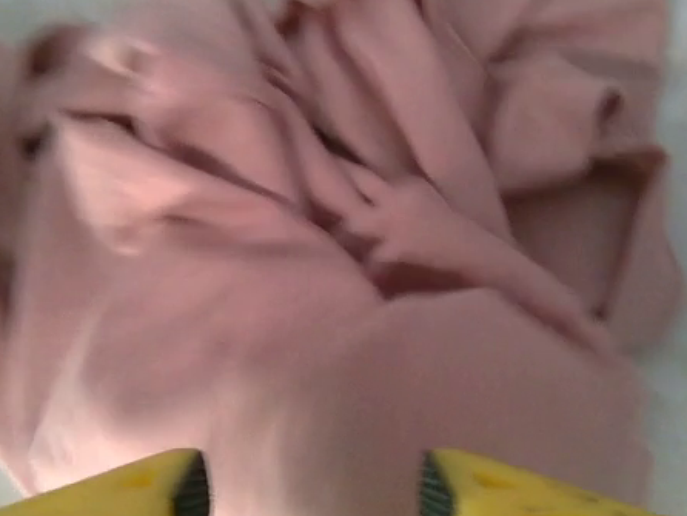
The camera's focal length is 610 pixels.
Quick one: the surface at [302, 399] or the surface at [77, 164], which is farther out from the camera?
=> surface at [77, 164]
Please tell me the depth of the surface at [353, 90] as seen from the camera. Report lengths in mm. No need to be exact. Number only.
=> 196
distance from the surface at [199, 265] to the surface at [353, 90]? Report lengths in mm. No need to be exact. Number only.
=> 77
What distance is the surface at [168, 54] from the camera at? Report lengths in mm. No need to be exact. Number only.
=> 170
